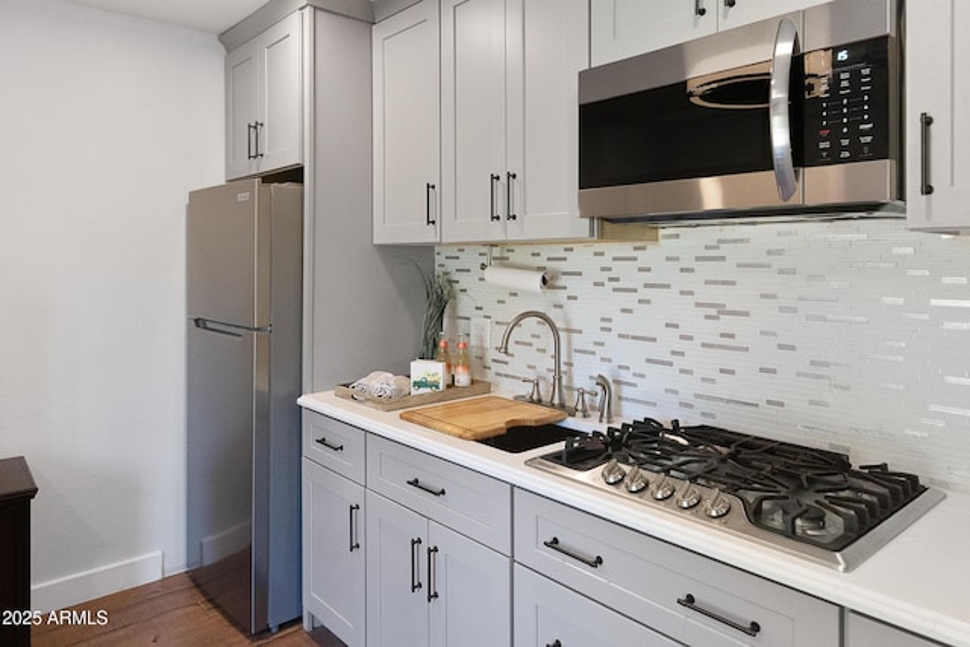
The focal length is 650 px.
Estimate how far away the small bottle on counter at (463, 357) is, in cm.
250.0
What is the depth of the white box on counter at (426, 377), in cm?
235.0
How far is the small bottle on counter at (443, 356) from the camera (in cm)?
253.3
